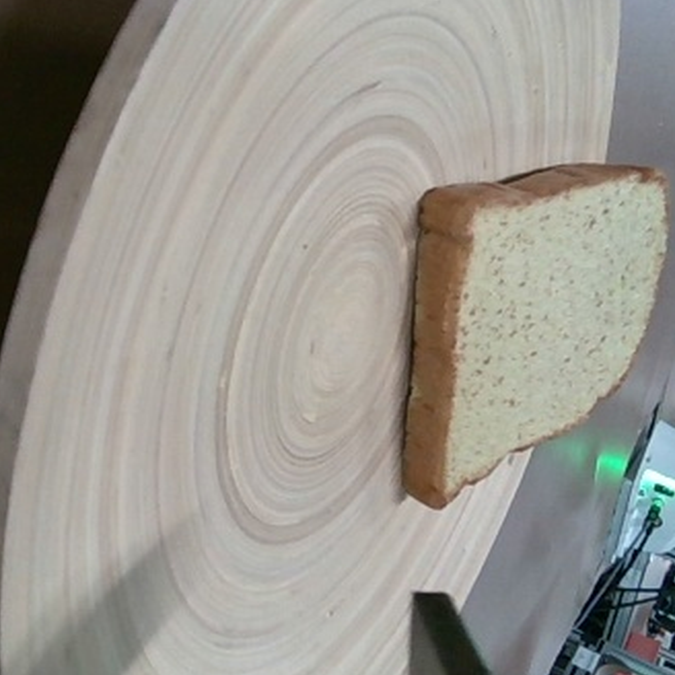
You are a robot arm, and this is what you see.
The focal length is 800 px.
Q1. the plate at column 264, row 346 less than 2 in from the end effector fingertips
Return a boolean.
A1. False

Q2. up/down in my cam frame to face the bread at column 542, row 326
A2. Up.

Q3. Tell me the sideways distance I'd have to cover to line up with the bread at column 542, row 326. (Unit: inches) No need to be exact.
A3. 5 in to the right.

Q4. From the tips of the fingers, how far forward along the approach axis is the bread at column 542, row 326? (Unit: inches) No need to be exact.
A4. 5 in.

